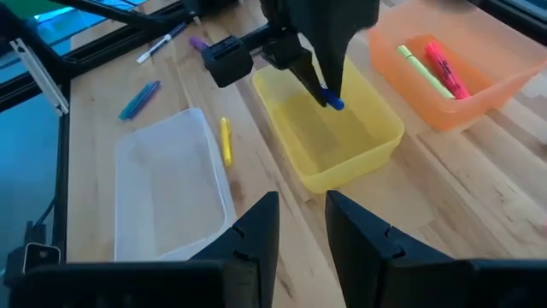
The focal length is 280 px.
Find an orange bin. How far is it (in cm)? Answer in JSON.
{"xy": [494, 58], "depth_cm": 35.8}
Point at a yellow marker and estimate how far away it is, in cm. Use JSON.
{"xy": [225, 122], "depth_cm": 43.0}
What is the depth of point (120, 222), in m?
0.32
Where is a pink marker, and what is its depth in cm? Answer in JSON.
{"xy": [447, 75], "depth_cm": 37.1}
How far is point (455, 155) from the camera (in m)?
0.33
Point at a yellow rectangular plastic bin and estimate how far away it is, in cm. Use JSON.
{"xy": [340, 144], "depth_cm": 37.4}
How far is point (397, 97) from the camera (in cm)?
39.3
